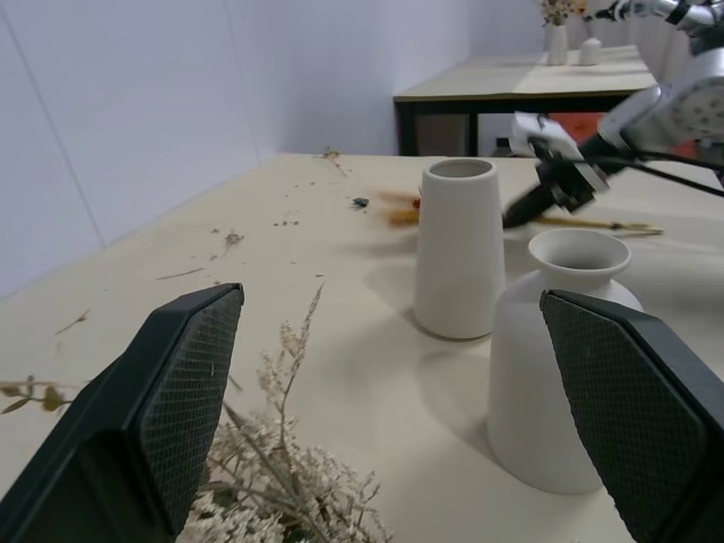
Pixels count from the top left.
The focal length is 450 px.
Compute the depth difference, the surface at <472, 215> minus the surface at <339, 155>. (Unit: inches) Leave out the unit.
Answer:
-25.3
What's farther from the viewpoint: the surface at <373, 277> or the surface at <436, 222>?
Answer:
surface at <373, 277>
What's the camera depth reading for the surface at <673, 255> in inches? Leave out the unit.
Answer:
17.3
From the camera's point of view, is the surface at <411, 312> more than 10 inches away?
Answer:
Yes
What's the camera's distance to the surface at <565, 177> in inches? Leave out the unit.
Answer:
16.8
